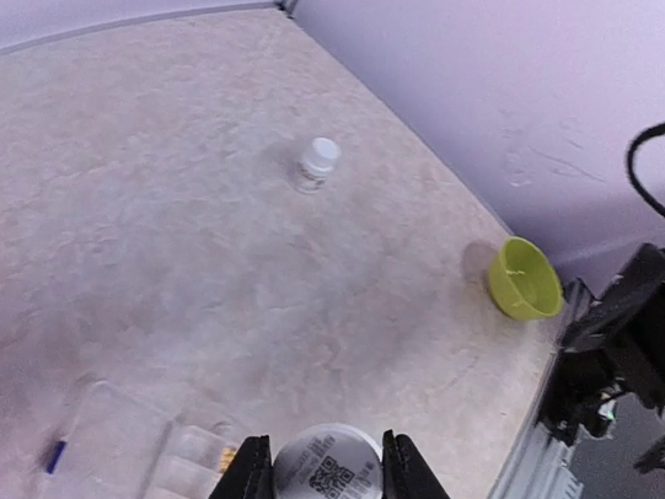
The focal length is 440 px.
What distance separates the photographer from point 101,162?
365mm

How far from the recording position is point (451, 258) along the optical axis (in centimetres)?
52.5

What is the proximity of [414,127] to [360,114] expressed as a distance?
6.69 inches

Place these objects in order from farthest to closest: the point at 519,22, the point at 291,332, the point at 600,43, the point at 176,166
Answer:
the point at 519,22 > the point at 600,43 > the point at 176,166 > the point at 291,332

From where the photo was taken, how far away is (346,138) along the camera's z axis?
55.7 centimetres

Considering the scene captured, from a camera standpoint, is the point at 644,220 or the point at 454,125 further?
the point at 454,125

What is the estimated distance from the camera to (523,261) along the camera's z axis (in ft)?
1.78

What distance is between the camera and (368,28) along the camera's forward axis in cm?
70.1

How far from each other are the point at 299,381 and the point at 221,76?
38.5 centimetres

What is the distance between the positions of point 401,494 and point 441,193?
1.823 ft

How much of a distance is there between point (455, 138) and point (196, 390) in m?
0.58

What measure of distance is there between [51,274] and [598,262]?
2.448 feet

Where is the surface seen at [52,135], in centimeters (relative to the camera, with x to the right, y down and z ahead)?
(-27.2, -11.0, 35.2)

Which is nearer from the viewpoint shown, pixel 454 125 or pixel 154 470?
pixel 154 470

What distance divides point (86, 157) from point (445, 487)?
1.491ft

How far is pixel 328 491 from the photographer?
0.08 m

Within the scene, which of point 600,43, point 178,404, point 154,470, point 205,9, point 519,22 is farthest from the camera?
point 205,9

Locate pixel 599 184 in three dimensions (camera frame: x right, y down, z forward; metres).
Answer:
(0.414, -0.097, 0.582)

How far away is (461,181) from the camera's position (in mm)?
671

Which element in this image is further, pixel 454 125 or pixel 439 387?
pixel 454 125

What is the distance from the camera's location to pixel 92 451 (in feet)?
0.80

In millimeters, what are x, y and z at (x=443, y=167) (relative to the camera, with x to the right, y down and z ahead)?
(167, -122, 632)

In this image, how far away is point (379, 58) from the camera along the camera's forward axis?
0.72m
